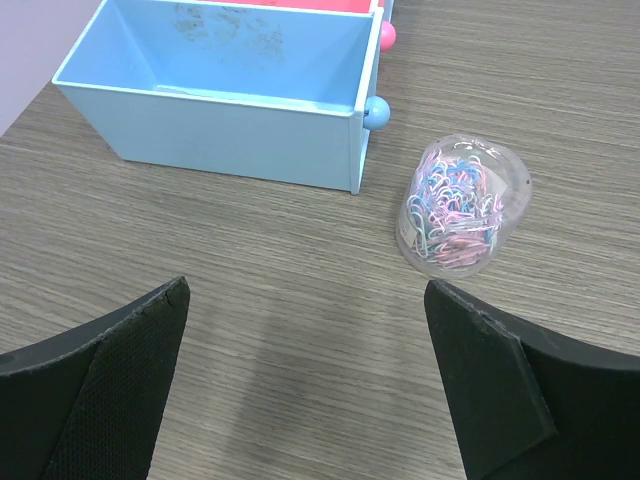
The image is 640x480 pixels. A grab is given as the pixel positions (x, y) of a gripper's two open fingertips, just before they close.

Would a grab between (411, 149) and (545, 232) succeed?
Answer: Yes

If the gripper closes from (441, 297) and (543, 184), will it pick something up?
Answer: No

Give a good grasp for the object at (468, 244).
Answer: [[390, 183], [533, 243]]

